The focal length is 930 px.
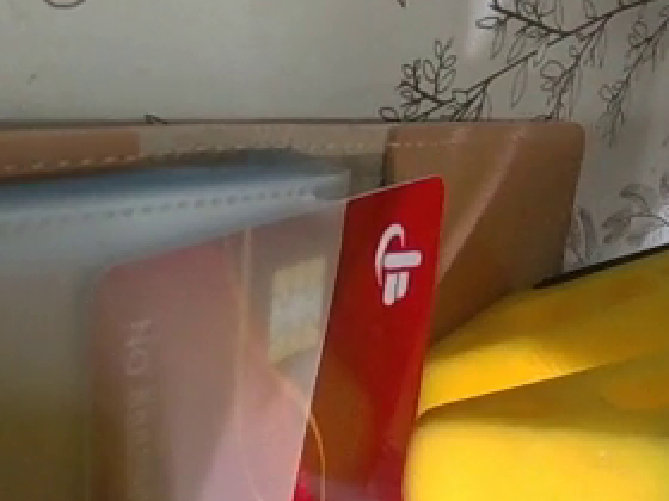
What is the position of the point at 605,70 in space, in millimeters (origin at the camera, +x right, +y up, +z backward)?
(48, 33, -177)

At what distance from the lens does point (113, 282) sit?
0.276 ft

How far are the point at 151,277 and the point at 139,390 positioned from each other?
11mm

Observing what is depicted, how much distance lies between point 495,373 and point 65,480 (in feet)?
0.24

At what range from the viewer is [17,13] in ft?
0.27

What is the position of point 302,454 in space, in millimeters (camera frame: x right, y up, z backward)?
(-4, -24, -113)

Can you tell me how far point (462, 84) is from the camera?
0.470 feet

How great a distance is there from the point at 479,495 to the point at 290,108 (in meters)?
0.05

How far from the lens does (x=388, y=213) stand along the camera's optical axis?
0.11 meters

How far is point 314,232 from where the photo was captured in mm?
105

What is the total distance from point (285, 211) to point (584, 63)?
8.9 cm

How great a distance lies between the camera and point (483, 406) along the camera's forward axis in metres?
0.12

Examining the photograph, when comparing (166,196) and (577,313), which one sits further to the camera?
(577,313)

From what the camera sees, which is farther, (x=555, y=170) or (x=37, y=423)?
(x=555, y=170)

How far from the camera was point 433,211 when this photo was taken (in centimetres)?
11.3

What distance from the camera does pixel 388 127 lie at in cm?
12.9

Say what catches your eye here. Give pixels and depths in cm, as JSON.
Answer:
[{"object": "red credit card", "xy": [371, 370], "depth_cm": 11.5}]

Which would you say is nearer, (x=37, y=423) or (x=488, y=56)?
(x=37, y=423)
